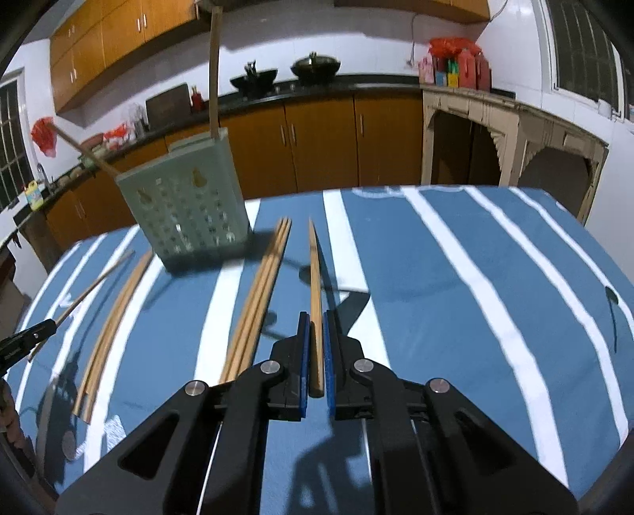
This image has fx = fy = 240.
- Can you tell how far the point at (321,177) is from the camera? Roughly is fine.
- 146 centimetres
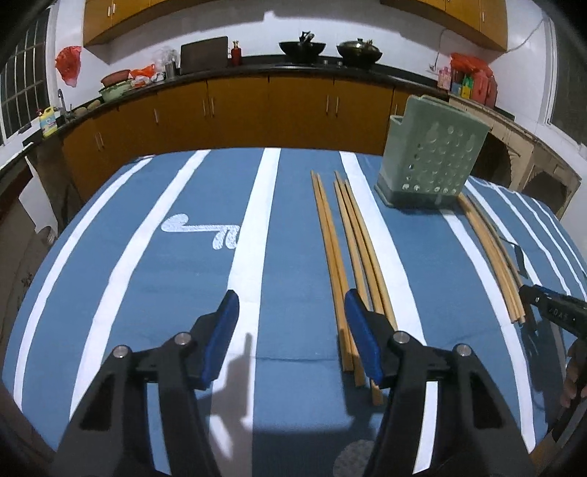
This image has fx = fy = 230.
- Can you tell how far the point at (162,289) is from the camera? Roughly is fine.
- 18 centimetres
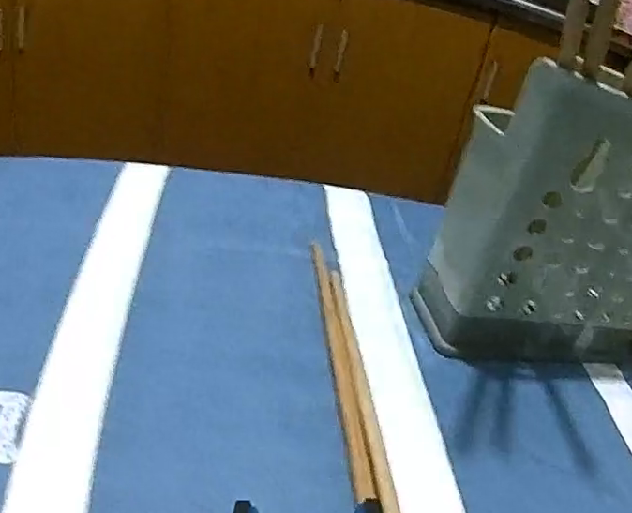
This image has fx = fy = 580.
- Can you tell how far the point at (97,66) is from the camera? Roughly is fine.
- 130 centimetres
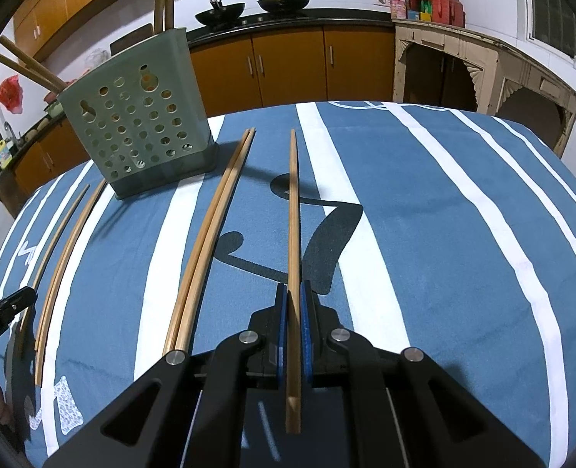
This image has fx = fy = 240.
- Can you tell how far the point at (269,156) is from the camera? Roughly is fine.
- 23 centimetres
